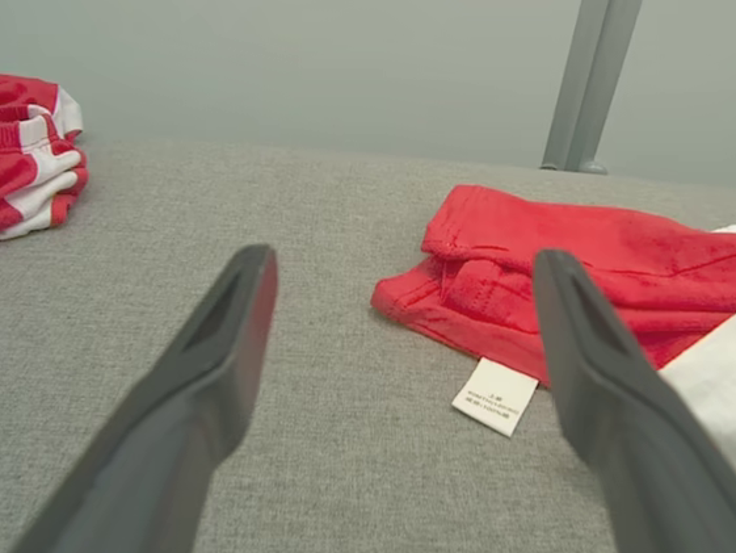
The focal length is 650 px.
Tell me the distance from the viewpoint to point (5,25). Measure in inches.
~27 inches.
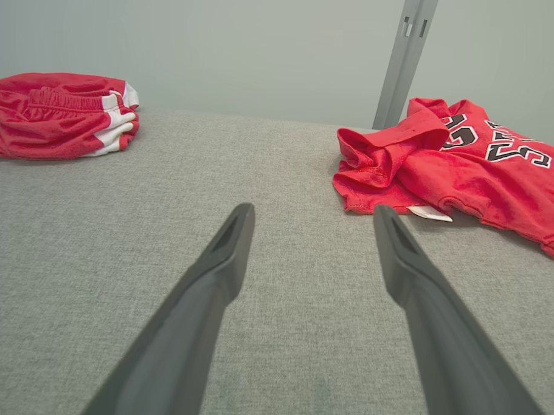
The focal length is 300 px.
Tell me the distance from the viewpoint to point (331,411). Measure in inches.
~6 inches.
